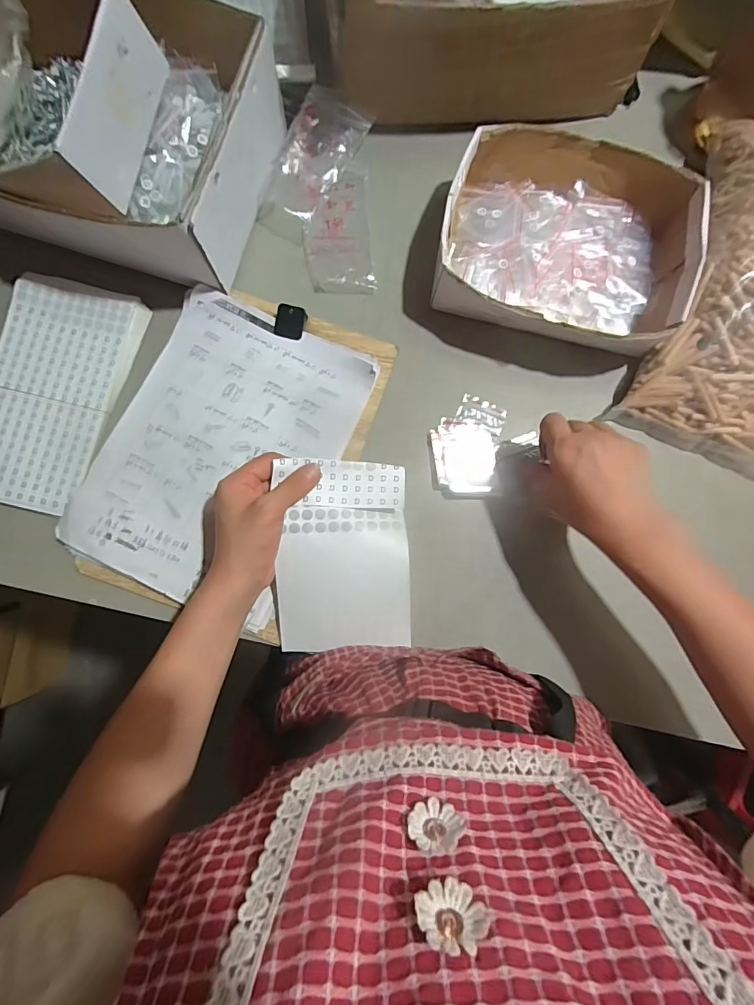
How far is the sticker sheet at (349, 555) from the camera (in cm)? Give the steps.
Endpoints: (339, 461), (339, 648)
Actual size ~ 17.5 cm
Apparent size = 648 - 461 = 187 px
Focal length ~ 450 px
Distance = focal length * actual size / apparent size = 450 * 17.5 / 187 = 42.1 cm
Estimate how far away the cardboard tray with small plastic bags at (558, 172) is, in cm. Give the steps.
Endpoints: (445, 205), (701, 270)
Actual size ~ 26.9 cm
Apparent size = sqrt((701 - 445)**2 + (270 - 205)**2) = 264 px
Distance = focal length * actual size / apparent size = 450 * 26.9 / 264 = 45.9 cm
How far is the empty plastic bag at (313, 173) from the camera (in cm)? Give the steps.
Endpoints: (344, 102), (272, 232)
Actual size ~ 15.8 cm
Apparent size = sqrt((344 - 272)**2 + (232 - 102)**2) = 149 px
Distance = focal length * actual size / apparent size = 450 * 15.8 / 149 = 47.7 cm
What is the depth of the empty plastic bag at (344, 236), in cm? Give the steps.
Endpoints: (349, 164), (362, 295)
Actual size ~ 14.0 cm
Apparent size = sqrt((362 - 349)**2 + (295 - 164)**2) = 132 px
Distance = focal length * actual size / apparent size = 450 * 14.0 / 132 = 47.7 cm
